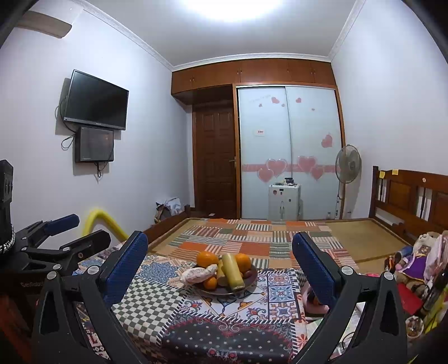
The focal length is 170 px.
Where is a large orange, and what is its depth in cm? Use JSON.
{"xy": [206, 258], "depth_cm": 47.2}
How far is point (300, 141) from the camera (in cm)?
208.4
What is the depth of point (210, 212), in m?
3.163
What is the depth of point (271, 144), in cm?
220.7
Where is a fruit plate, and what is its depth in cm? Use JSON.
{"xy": [221, 291], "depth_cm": 38.3}
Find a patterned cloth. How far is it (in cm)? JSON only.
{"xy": [265, 240], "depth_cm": 111.3}
